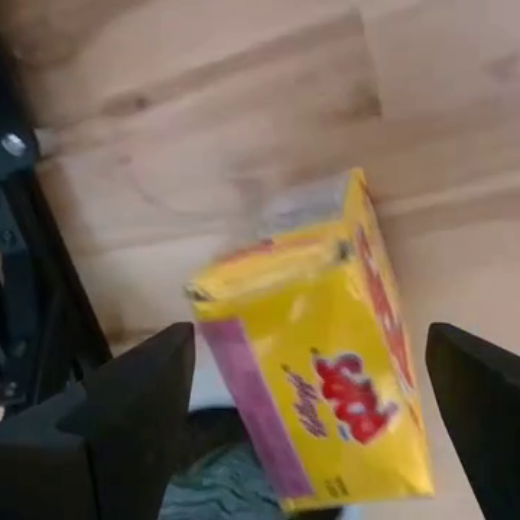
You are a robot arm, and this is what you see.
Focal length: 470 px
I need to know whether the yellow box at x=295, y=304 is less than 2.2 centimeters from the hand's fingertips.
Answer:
Yes.
